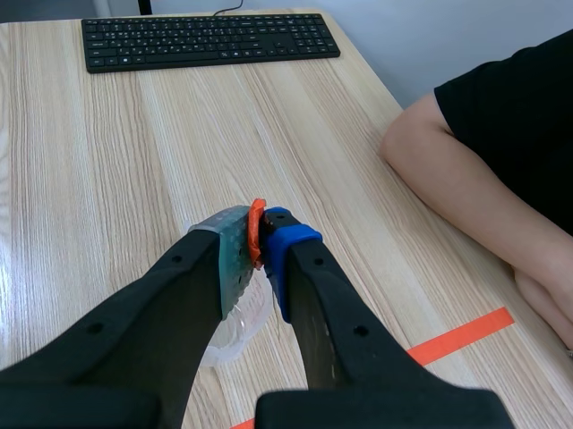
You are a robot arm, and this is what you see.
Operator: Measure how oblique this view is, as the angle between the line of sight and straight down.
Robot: 33 deg
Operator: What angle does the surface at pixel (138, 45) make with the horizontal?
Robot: 5 deg
